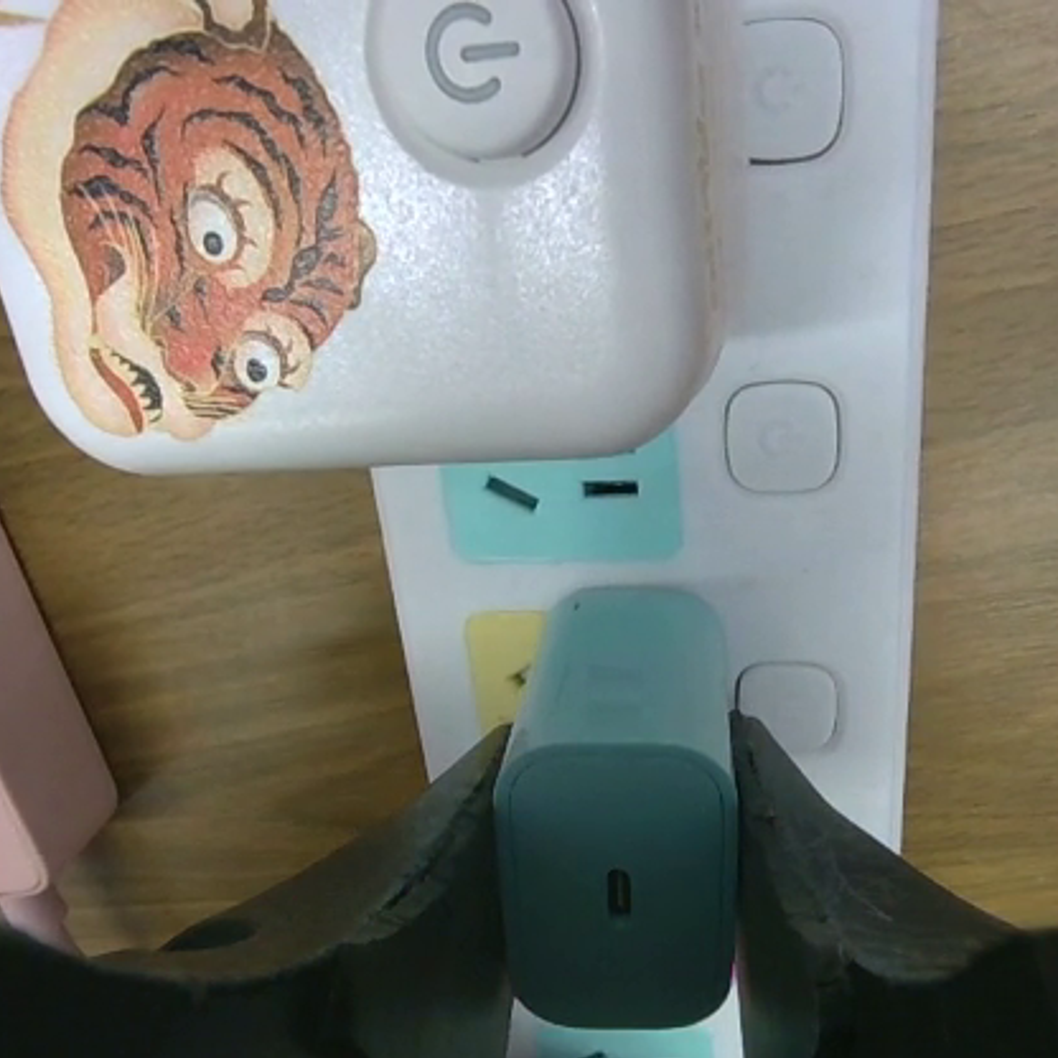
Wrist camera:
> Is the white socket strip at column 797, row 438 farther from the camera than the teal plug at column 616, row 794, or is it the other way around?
The white socket strip
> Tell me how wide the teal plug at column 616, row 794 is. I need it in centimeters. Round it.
3 centimeters
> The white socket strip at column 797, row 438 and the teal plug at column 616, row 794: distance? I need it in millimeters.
62 millimeters
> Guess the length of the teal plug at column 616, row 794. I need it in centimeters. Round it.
6 centimeters
